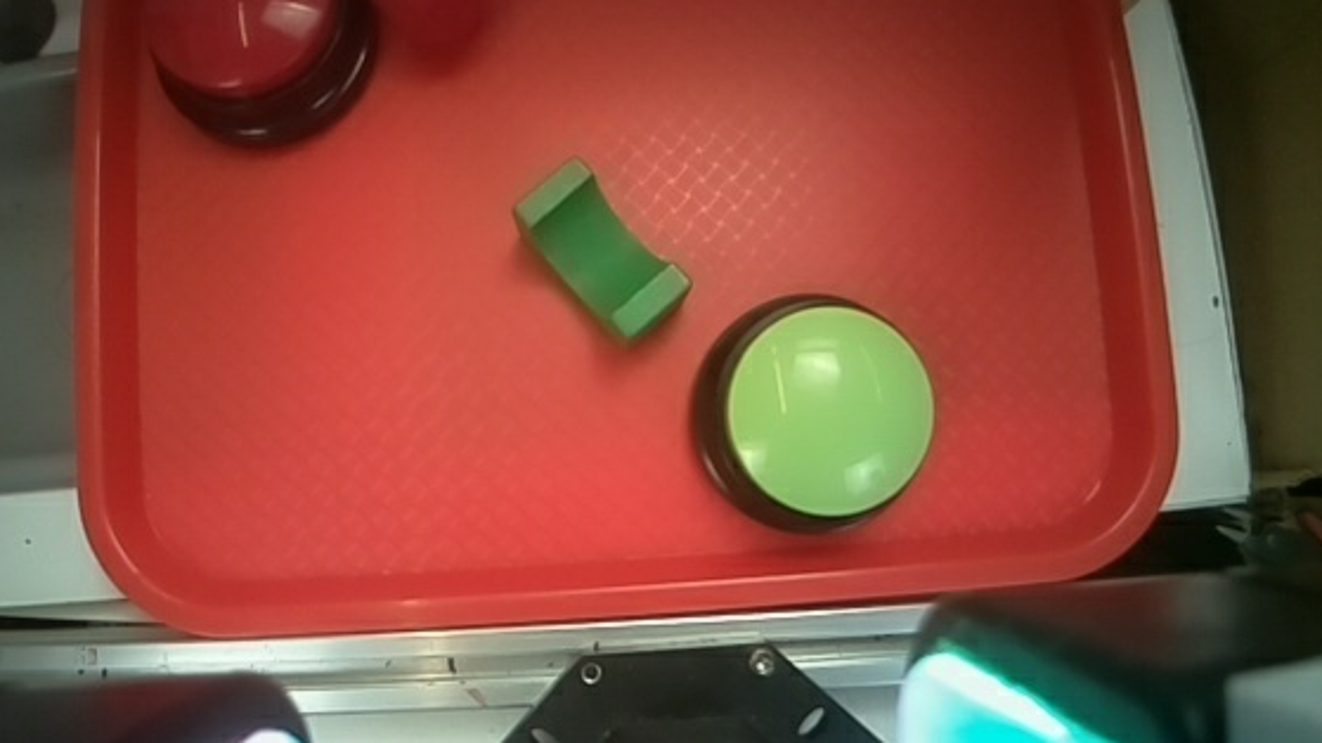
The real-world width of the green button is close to 7.2 centimeters.
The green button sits 27.2 centimeters from the camera.
